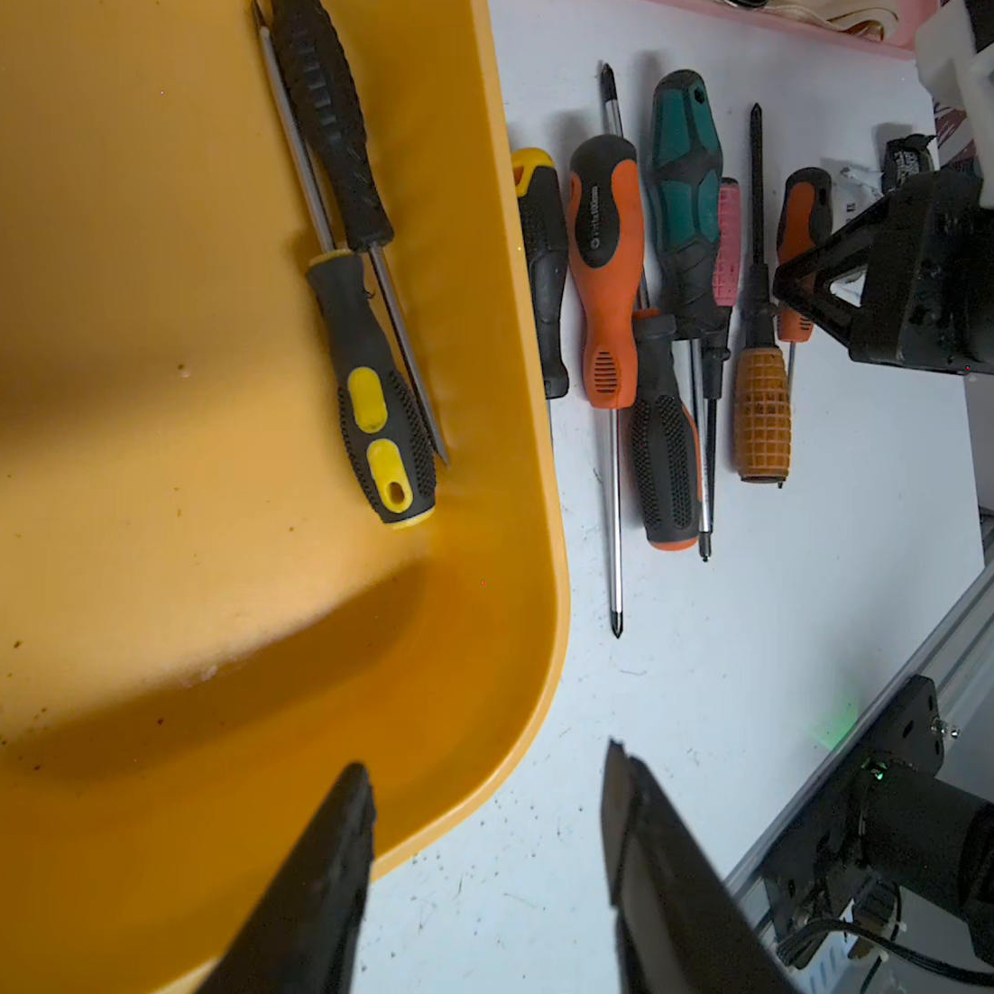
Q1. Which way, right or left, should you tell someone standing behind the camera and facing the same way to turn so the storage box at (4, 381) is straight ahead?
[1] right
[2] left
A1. 2

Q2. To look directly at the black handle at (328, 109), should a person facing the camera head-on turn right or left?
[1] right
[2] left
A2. 1

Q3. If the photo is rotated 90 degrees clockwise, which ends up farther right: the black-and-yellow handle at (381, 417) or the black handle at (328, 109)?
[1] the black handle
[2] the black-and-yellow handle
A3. 1

